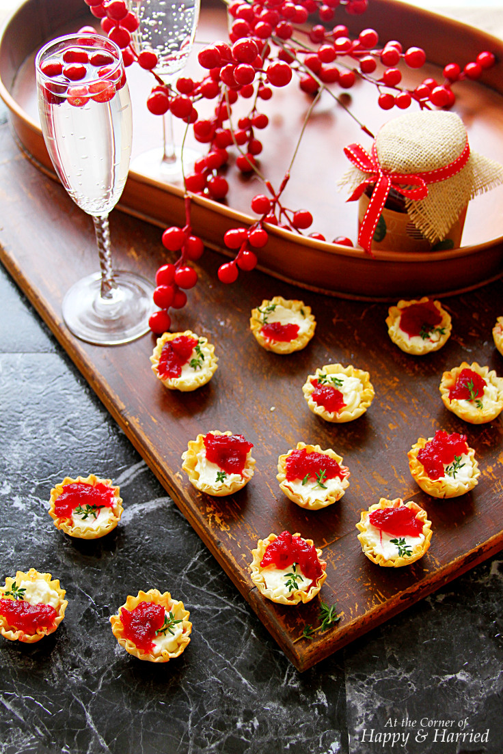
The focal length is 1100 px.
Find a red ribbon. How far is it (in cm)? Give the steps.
Position in the image: (393, 182)
Edge pixels: (348, 200), (469, 154)
Apparent size = sqrt((469 - 348)^2 + (200 - 154)^2) = 129 px
Actual size ≈ 8.2 cm
Depth = focal length * actual size / apparent size = 1100 * 8.2 / 129 = 69.9 cm
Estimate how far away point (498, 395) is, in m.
0.691
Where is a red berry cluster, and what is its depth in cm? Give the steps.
Position in the image: (175, 274)
Edge pixels: (159, 333), (188, 201)
Apparent size = sqrt((188 - 159)^2 + (333 - 201)^2) = 135 px
Actual size ≈ 9.1 cm
Depth = focal length * actual size / apparent size = 1100 * 9.1 / 135 = 74.1 cm
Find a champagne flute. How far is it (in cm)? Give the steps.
Position in the image: (92, 174)
Edge pixels: (76, 36), (112, 343)
Apparent size = sqrt((112 - 76)^2 + (343 - 36)^2) = 309 px
Actual size ≈ 18.2 cm
Depth = focal length * actual size / apparent size = 1100 * 18.2 / 309 = 64.8 cm
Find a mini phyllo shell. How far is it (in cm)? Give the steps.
Position in the image: (152, 625)
Edge pixels: (111, 616), (189, 636)
Apparent size = sqrt((189 - 111)^2 + (636 - 616)^2) = 81 px
Actual size ≈ 4.5 cm
Depth = focal length * actual size / apparent size = 1100 * 4.5 / 81 = 61.1 cm
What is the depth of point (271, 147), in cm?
82.0
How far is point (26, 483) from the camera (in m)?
0.683
